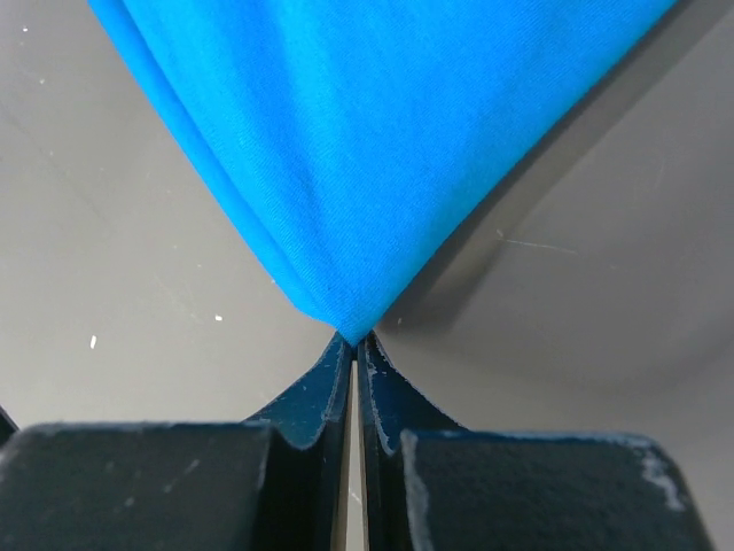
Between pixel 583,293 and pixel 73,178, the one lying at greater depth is pixel 73,178.
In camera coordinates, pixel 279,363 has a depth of 179 millimeters.
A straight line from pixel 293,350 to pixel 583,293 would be 104 millimeters long.
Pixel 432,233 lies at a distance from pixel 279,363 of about 88 millimeters.
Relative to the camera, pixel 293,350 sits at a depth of 174 millimeters.
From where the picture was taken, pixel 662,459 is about 33 millimeters away.
